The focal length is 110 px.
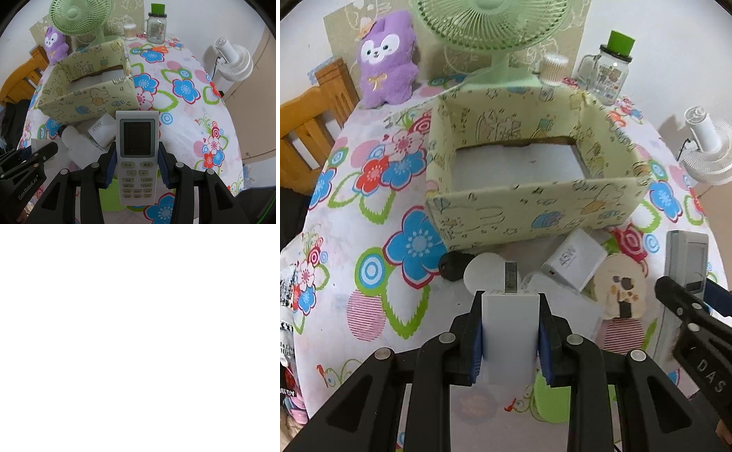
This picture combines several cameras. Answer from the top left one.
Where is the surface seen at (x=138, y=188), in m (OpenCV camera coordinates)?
(0.001, 0.079, 0.100)

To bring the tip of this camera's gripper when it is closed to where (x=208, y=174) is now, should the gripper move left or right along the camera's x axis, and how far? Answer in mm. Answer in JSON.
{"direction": "right", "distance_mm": 53}

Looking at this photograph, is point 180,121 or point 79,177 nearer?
point 79,177

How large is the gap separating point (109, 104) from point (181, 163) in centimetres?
15.3

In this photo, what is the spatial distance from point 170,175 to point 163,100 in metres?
0.197

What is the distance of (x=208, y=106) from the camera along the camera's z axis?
0.229m

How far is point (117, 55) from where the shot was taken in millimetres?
238

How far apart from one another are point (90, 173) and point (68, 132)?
0.183 meters

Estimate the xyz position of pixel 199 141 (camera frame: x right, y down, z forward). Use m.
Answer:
(0.135, 0.051, 0.197)

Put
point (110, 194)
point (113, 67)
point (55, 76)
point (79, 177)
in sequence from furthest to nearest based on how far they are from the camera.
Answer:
point (113, 67)
point (55, 76)
point (110, 194)
point (79, 177)

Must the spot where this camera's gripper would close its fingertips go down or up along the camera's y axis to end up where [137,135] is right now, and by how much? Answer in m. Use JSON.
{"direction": "up", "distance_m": 0.020}

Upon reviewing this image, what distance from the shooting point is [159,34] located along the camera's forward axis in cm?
30.8

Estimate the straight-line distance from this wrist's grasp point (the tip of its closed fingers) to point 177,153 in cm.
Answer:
10.5

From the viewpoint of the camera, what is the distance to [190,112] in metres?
0.225

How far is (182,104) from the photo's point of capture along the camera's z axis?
235mm

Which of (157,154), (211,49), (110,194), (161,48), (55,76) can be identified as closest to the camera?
(157,154)

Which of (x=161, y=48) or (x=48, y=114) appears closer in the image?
(x=48, y=114)

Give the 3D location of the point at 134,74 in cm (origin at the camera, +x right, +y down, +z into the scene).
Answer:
(-0.7, -12.1, 28.1)

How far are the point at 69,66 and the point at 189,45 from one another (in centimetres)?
65.8

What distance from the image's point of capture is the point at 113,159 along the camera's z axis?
0.092 meters

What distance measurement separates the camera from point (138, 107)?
21.3 cm

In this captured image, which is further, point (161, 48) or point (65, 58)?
point (161, 48)

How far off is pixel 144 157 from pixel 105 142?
0.346ft

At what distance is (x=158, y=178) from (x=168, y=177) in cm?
12.9

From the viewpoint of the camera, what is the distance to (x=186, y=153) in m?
0.189

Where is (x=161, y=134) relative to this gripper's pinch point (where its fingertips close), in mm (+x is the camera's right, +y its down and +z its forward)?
(47, -2, 79)

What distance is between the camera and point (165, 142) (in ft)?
0.661
